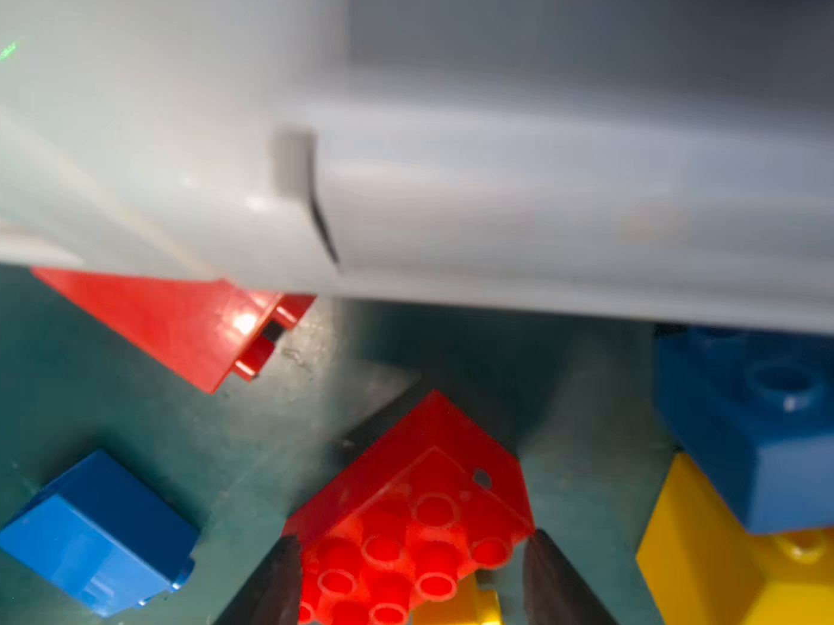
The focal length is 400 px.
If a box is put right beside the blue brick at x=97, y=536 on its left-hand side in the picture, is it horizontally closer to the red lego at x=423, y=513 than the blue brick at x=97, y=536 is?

no

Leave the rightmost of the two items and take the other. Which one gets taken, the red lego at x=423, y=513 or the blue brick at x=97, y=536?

the blue brick

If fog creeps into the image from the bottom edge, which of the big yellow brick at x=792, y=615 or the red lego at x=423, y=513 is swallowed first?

the big yellow brick

